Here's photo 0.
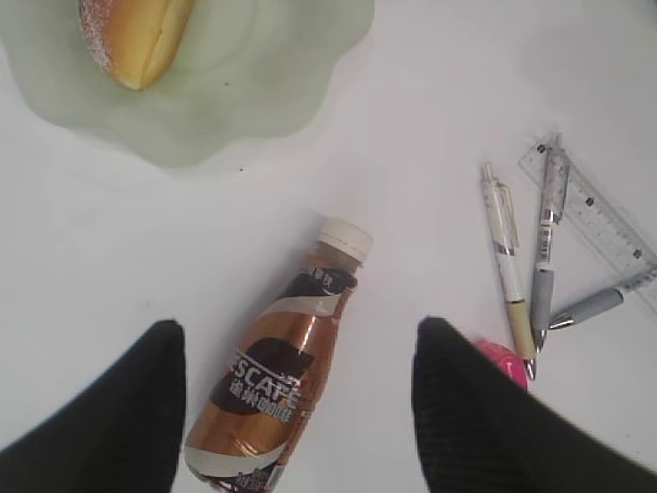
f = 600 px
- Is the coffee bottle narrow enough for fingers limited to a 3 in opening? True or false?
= True.
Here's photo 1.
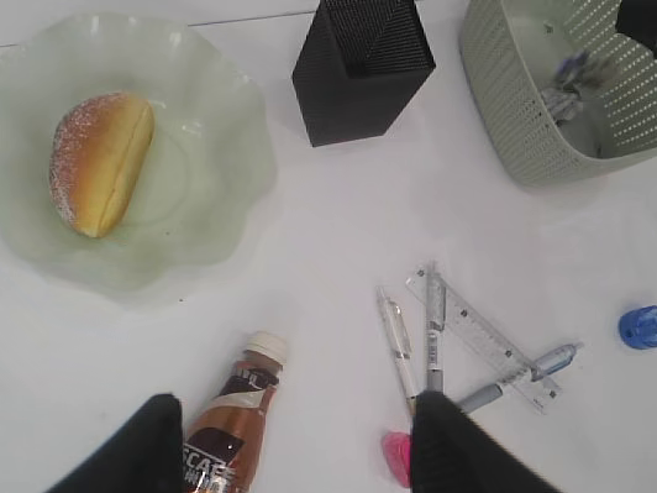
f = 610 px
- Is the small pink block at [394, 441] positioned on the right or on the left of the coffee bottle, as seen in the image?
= right
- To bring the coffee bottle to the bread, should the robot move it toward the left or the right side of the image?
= left
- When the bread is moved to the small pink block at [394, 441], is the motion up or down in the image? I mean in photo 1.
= down
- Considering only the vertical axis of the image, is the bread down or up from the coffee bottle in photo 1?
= up
